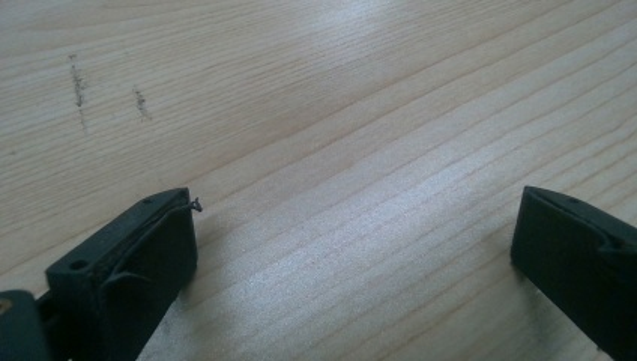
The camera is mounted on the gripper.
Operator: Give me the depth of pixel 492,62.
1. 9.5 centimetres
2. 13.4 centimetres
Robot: 2
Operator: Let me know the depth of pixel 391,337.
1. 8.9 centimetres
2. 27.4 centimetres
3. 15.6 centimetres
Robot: 1
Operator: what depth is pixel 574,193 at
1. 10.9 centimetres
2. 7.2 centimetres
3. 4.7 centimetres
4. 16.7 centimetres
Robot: 1
